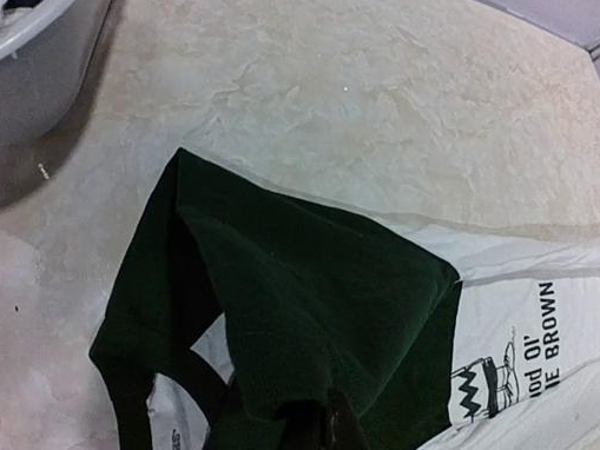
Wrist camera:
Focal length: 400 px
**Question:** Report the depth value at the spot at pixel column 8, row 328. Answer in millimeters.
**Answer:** 227 millimeters

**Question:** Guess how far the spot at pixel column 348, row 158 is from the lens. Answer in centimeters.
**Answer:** 34.9 centimeters

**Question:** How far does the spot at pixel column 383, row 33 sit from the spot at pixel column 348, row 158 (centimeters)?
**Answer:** 17.1 centimeters

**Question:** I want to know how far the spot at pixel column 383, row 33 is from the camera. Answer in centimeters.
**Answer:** 40.4 centimeters

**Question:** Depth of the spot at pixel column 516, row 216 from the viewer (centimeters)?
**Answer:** 41.2 centimeters

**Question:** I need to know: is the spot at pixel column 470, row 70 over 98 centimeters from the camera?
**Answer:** no

